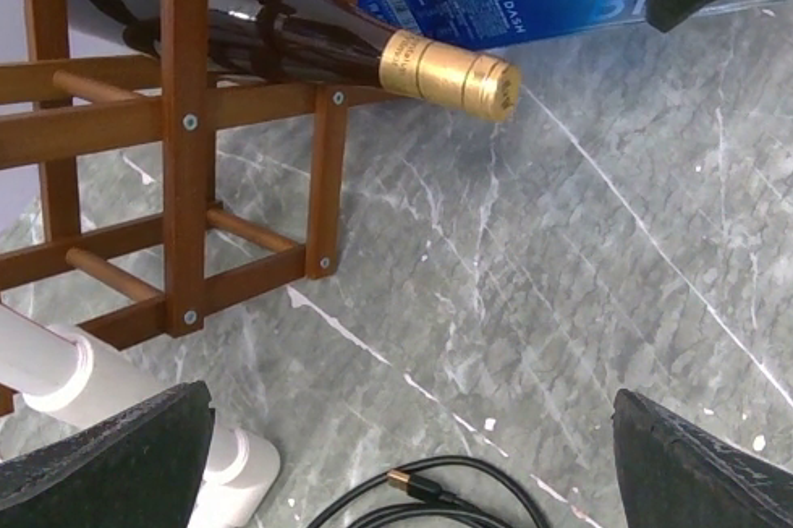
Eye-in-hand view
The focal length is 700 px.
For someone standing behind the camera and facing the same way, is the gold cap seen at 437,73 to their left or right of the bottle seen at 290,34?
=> Right
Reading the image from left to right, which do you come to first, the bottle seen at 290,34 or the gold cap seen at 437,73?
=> The bottle
